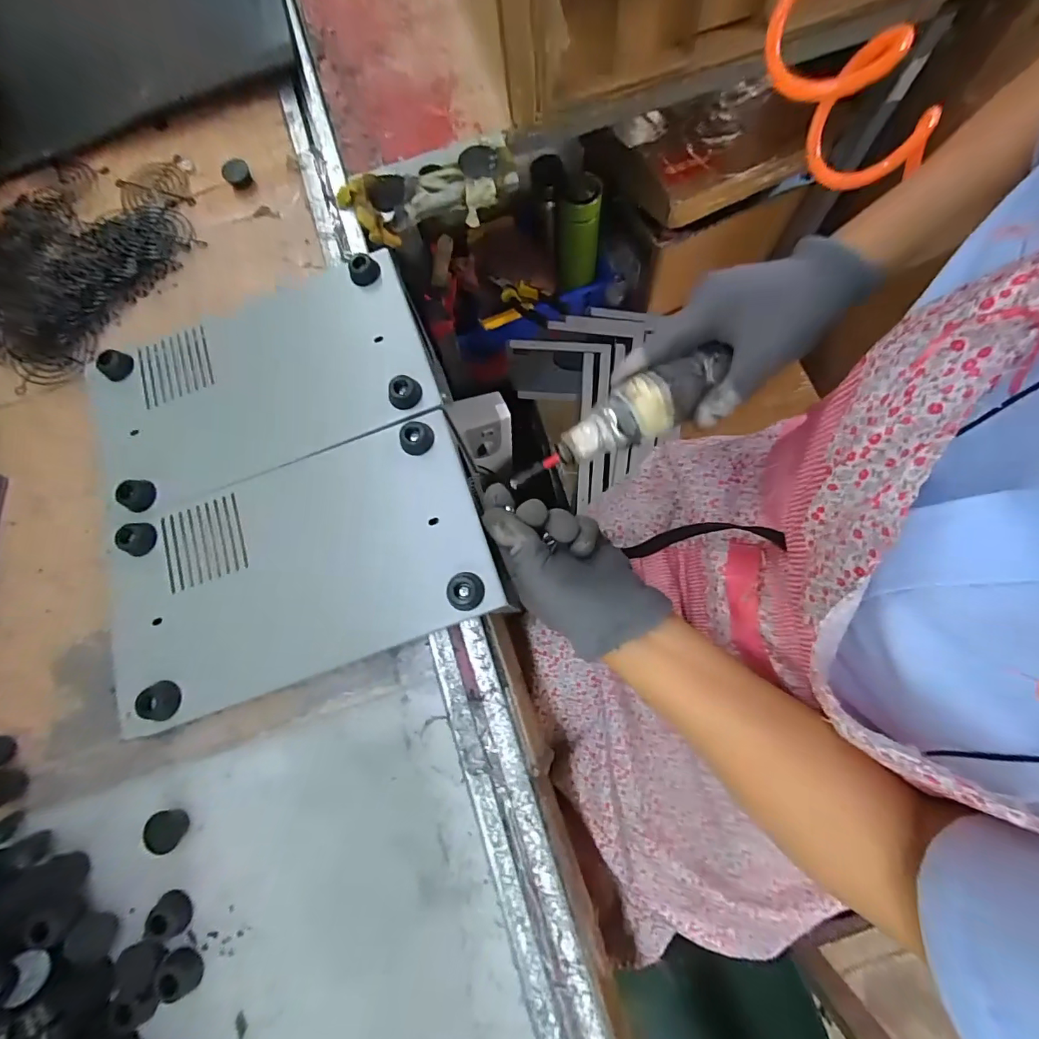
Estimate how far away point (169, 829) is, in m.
0.30
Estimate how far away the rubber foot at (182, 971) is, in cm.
28.9
